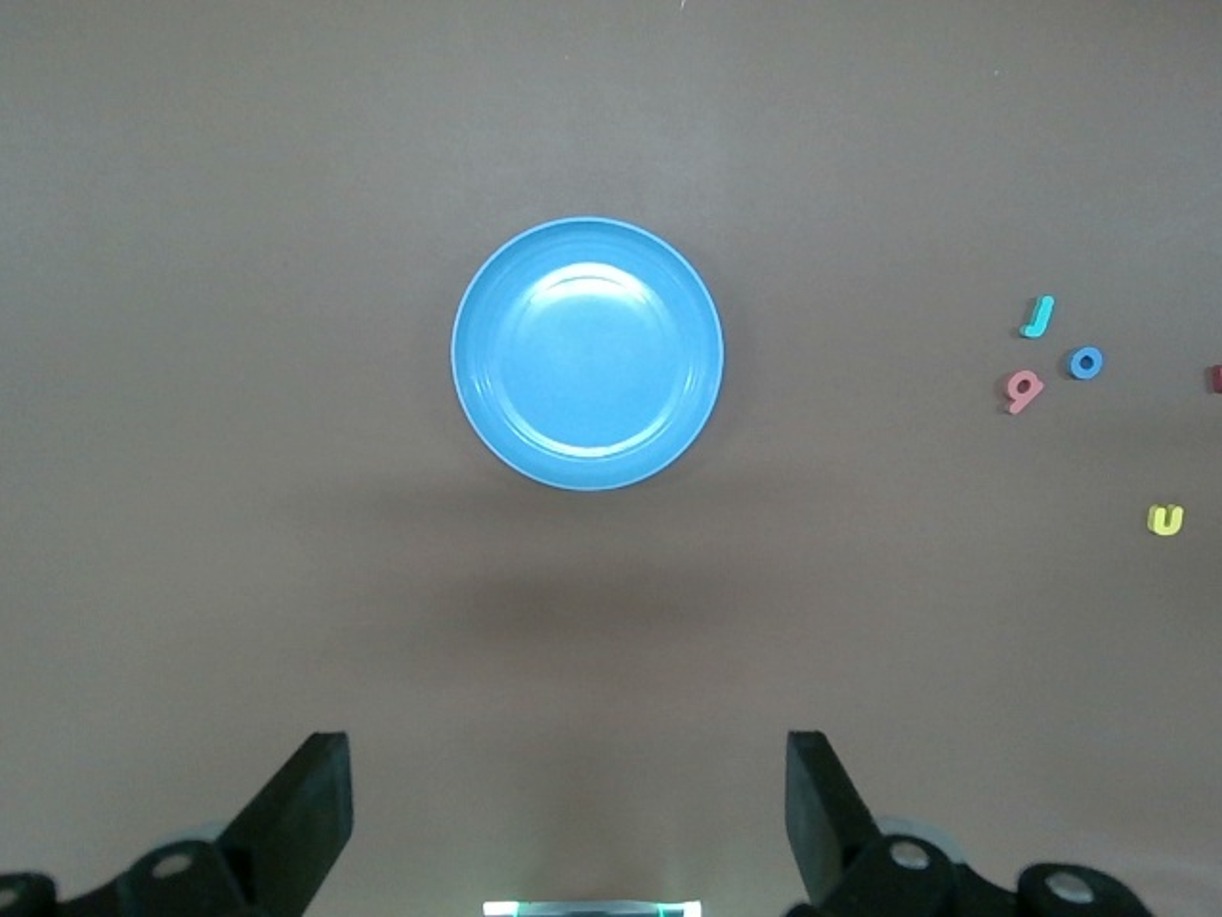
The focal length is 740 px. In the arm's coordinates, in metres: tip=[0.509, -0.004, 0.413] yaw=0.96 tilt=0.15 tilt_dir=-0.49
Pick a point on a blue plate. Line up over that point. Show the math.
Blue plate: at (587, 329)
Going straight down, the gripper lands at: (592, 421)
Error right in the image ≈ -0.002 m
Error up in the image ≈ 0.068 m
Image right, in the arm's axes = (cos(yaw), sin(yaw)) = (cos(0.96), sin(0.96)) = (0.574, 0.819)
Image up, in the arm's axes = (-sin(yaw), cos(yaw)) = (-0.819, 0.574)
Move = error right · image right + error up · image up = -0.002 · (0.574, 0.819) + 0.068 · (-0.819, 0.574) = (-0.057, 0.037) m
Target = tip + move = (0.509, -0.004) + (-0.057, 0.037) = (0.452, 0.033) m
Distance to move = √((-0.057)² + 0.037²) = 0.068 m
Lined up before the move (within 0.02 m)? 0.068 ≥ 0.02, so no
